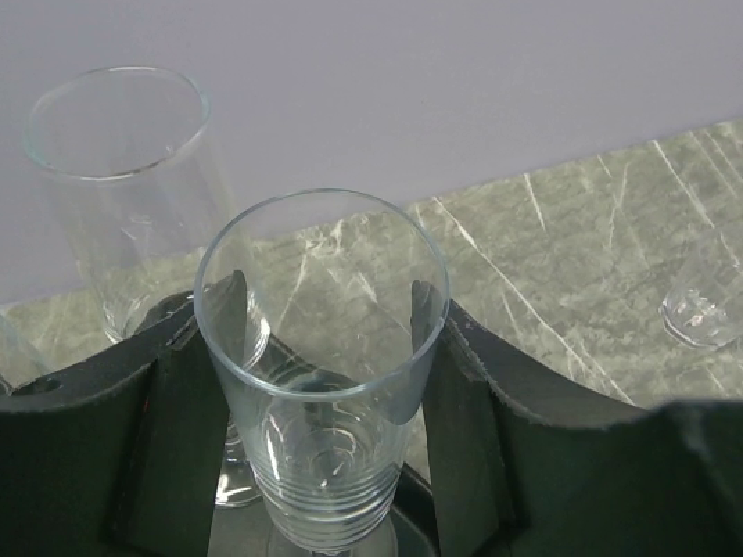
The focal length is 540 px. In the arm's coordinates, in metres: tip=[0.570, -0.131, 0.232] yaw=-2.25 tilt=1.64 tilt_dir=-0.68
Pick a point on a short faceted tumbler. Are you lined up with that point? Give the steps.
Short faceted tumbler: pixel (735, 283)
Going straight down, the gripper lands at: (330, 358)
Error right in the image ~ 0.310 m
Error up in the image ~ 0.170 m
Image right, in the arm's axes = (cos(yaw), sin(yaw)) = (cos(-2.25), sin(-2.25)) = (-0.628, -0.778)
Image up, in the arm's axes = (-sin(yaw), cos(yaw)) = (0.778, -0.628)
Move = error right * image right + error up * image up = 0.310 * (-0.628, -0.778) + 0.170 * (0.778, -0.628) = (-0.062, -0.348) m
New position = tip + move = (0.570, -0.131) + (-0.062, -0.348) = (0.508, -0.479) m
Length of the move = sqrt((-0.062)**2 + (-0.348)**2) = 0.353 m
Lined up (within 0.02 m)? 0.353 >= 0.02, so no
